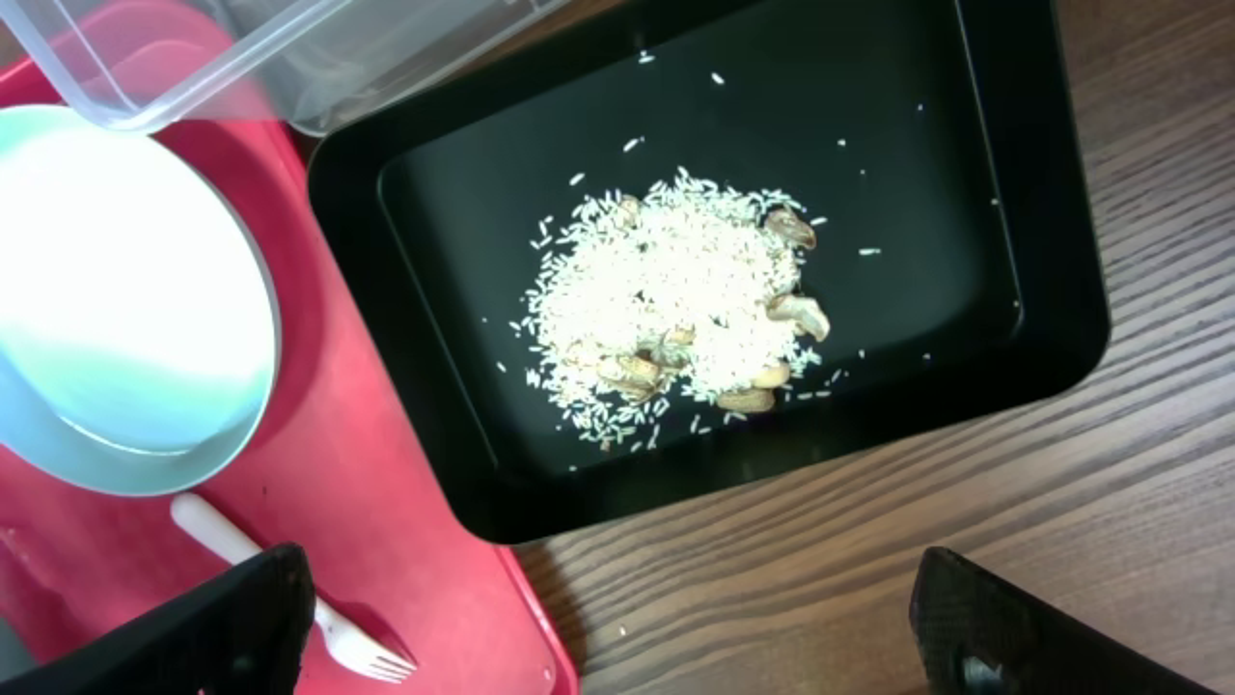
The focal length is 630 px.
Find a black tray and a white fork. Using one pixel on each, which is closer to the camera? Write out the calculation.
Black tray: pixel (971, 309), depth ≈ 26.5 cm
White fork: pixel (354, 647), depth ≈ 33.9 cm
Comparison: 26.5 < 33.9
Closer to the camera: black tray
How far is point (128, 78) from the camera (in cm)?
19.0
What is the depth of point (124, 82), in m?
0.189
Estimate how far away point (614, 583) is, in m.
0.322
